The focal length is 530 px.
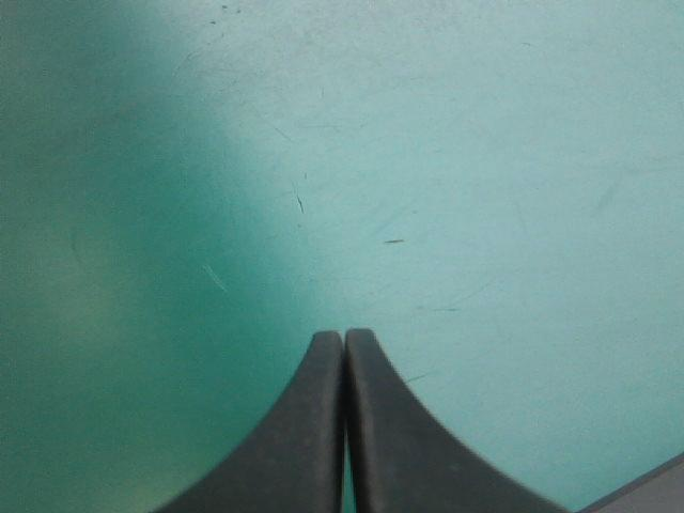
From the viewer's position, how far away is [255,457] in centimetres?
7.1

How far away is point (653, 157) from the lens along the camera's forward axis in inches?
9.95

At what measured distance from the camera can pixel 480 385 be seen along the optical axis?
0.719 feet

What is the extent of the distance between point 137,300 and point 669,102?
0.276 m

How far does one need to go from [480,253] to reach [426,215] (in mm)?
31

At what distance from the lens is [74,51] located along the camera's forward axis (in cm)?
32.1

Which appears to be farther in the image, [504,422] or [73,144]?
[73,144]

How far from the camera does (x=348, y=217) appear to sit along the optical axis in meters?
0.257

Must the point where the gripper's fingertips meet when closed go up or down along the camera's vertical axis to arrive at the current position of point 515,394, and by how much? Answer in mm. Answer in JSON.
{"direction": "down", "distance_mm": 36}

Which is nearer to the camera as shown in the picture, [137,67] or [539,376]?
[539,376]

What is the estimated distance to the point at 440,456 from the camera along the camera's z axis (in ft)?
0.228

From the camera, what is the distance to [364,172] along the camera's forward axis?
0.266 m

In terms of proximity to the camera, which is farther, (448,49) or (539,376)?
(448,49)

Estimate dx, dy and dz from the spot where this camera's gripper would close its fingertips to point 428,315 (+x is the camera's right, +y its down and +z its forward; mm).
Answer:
(38, 6, 113)

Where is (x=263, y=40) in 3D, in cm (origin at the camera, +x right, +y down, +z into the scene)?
(-4.3, -11.1, 30.9)

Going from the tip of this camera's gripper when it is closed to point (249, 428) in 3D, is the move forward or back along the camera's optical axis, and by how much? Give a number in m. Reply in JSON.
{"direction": "forward", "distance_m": 0.102}

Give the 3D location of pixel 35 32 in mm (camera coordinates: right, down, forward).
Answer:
(-187, -123, 331)

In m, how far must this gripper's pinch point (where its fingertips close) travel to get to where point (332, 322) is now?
0.117

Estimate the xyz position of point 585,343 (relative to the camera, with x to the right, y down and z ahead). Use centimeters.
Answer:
(10.3, 4.7, 22.2)

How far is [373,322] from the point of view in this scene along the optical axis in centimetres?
23.5

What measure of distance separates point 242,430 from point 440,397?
8.4 centimetres

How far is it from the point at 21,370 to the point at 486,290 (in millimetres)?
214

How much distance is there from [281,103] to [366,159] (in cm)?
6.0

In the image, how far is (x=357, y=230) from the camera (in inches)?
9.99

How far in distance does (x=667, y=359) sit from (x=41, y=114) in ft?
1.104
